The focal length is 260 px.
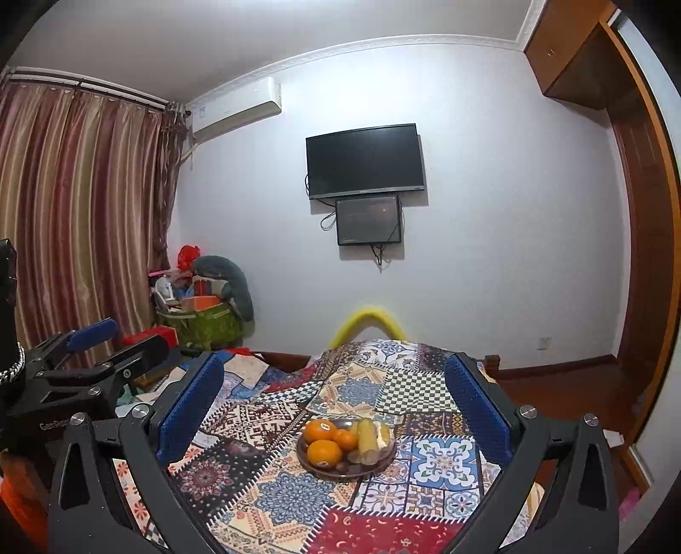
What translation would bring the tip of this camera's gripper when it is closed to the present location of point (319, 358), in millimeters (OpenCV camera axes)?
(-54, 255, 860)

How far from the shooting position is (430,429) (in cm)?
47.7

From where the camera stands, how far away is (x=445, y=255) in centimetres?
150.7

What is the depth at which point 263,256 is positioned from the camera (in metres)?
1.867

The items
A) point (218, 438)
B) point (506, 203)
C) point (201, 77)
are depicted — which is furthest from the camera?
point (201, 77)

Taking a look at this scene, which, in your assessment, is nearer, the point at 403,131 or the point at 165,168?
the point at 403,131

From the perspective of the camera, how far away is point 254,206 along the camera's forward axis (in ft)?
6.010

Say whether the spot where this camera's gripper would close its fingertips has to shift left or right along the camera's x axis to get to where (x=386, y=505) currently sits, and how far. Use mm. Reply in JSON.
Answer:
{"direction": "right", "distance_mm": 82}

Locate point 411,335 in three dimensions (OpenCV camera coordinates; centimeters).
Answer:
(51.5, 34.2, 165.2)

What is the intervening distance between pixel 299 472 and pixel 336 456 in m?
0.081

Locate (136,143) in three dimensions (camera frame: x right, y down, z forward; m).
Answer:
(-1.616, -1.149, 1.494)

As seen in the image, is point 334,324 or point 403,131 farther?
point 334,324

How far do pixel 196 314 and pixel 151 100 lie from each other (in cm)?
198.2

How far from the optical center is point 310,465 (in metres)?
0.386

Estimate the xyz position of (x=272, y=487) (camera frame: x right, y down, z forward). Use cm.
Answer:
(-10.2, 34.7, 33.9)

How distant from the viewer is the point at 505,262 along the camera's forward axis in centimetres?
139.2

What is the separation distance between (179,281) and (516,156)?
8.480ft

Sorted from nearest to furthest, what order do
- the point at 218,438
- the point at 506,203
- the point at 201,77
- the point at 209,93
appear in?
the point at 218,438
the point at 506,203
the point at 201,77
the point at 209,93

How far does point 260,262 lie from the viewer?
6.177 ft

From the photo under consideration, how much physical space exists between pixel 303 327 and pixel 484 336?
4.131 feet

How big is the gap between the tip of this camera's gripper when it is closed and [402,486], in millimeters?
376

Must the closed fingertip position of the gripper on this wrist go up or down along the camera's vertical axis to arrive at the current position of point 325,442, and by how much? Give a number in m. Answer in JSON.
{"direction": "down", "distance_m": 0.249}

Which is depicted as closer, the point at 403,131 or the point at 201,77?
the point at 403,131

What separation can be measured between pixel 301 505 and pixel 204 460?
0.206m

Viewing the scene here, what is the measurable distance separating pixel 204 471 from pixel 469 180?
1.779 m

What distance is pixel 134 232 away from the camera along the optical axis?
1570 millimetres

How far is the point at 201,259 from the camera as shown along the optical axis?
1852 mm
